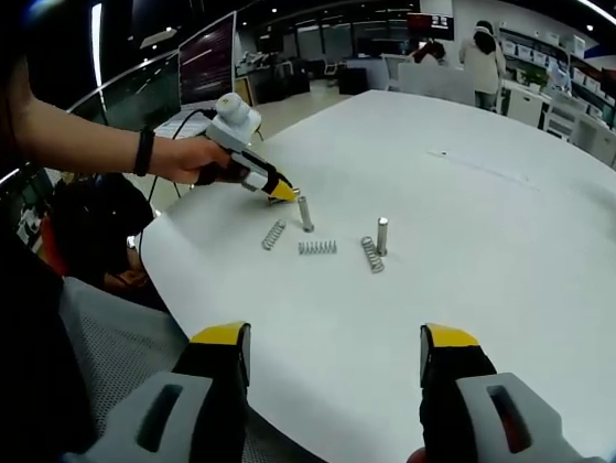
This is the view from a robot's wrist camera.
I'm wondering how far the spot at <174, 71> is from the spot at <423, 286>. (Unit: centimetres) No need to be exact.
About 600 cm.
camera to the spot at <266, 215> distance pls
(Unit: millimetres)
About 400 mm.
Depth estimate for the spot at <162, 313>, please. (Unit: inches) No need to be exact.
Roughly 11 in from the viewpoint.
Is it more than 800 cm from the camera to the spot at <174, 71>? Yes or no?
No
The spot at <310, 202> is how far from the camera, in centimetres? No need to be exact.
That's 40 cm.
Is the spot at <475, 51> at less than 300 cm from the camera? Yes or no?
Yes
